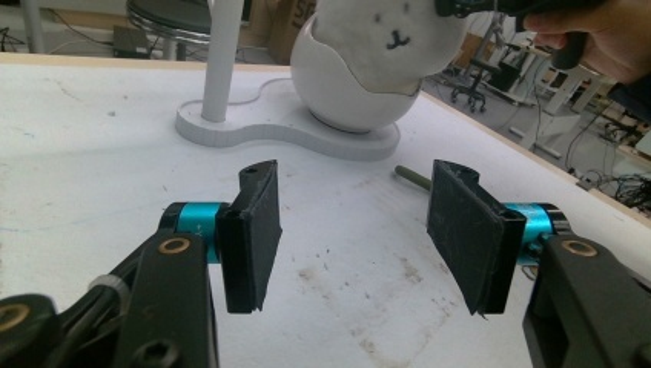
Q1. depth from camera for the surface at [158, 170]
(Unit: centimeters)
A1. About 23.2 centimeters

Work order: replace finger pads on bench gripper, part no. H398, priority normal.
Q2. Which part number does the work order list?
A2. H398

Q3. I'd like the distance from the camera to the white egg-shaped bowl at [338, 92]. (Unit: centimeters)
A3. About 30.3 centimeters

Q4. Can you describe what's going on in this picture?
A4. A robot gripper with two black fingers is open over a scuffed white table, facing a white egg-shaped object with a little face that sits on a pale base with a post, while a hand holds a black tool at the upper right.

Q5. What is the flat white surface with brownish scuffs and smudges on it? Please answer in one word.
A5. Table

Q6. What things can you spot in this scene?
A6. A black gripper, a white table, a rounded white object with a face, a pale stand with a post, a small green stick, a hand, stools and cables.

